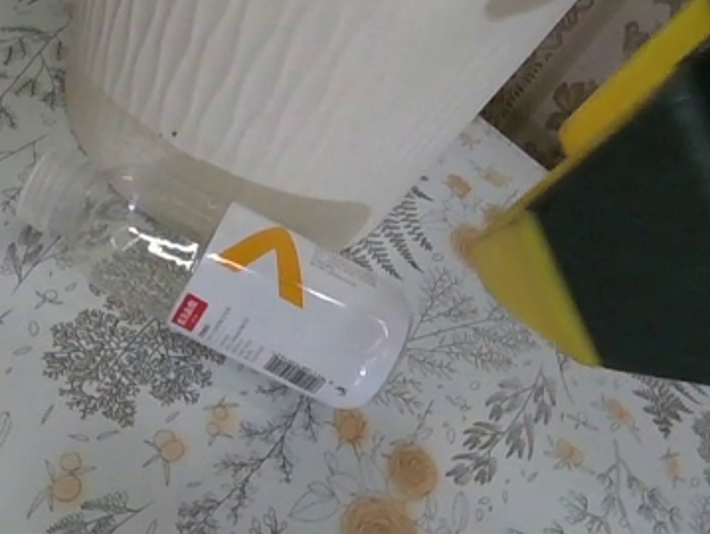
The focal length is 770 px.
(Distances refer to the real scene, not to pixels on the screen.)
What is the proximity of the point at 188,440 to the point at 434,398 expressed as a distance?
0.464 ft

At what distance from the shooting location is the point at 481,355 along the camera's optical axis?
1.513 ft

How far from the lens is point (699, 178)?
130mm

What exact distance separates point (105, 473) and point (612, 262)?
0.819 feet

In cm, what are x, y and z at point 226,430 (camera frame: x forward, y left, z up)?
(35.9, 6.0, -7.6)

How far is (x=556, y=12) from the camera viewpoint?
0.335m

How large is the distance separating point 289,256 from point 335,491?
11.3 cm

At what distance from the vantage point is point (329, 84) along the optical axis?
12.60 inches

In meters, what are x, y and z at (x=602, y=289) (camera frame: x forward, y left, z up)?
(0.147, -0.046, -0.004)

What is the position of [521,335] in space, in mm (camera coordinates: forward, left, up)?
(486, -102, -42)

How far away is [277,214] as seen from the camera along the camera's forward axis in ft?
1.278

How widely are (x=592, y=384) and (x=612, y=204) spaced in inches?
14.71

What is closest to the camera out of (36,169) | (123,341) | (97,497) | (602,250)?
(602,250)

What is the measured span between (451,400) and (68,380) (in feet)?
0.669

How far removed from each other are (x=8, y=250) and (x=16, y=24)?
17.1 centimetres

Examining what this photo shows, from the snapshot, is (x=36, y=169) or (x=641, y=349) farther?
(x=36, y=169)

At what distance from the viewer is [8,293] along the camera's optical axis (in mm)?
348

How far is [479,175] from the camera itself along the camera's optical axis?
1.869 ft

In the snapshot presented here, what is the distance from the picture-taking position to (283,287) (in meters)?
0.340

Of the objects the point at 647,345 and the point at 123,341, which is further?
the point at 123,341

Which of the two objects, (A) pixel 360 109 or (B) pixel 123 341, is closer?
(A) pixel 360 109

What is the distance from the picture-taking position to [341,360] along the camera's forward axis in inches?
13.65

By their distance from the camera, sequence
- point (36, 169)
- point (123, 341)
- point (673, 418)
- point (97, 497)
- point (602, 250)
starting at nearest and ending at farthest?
point (602, 250) → point (97, 497) → point (36, 169) → point (123, 341) → point (673, 418)
